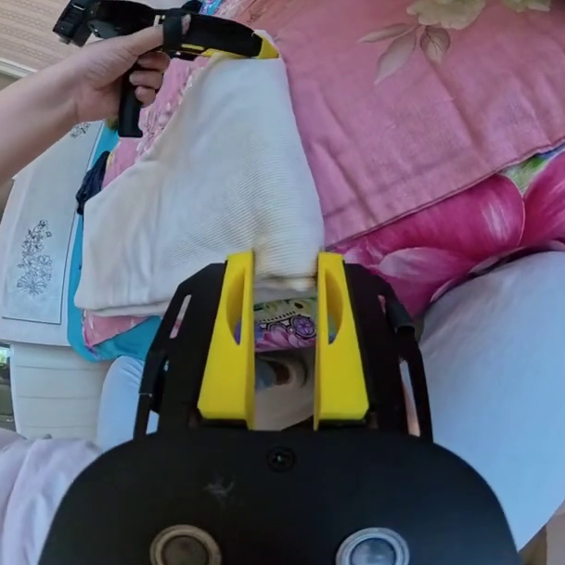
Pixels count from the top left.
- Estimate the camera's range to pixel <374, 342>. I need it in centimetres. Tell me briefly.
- The range from the camera to pixel <374, 342> is 7.8 cm.
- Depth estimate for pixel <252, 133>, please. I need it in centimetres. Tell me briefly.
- Pixel <252, 133> sits 16.9 cm from the camera.
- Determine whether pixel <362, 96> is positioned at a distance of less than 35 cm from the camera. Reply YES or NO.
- YES.
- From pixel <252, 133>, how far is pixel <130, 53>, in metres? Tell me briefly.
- Pixel <252, 133> and pixel <130, 53> are 0.137 m apart.
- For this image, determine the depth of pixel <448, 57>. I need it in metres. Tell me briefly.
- The camera is separated from pixel <448, 57> by 0.107 m.
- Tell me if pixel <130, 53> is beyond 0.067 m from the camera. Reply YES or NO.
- YES.
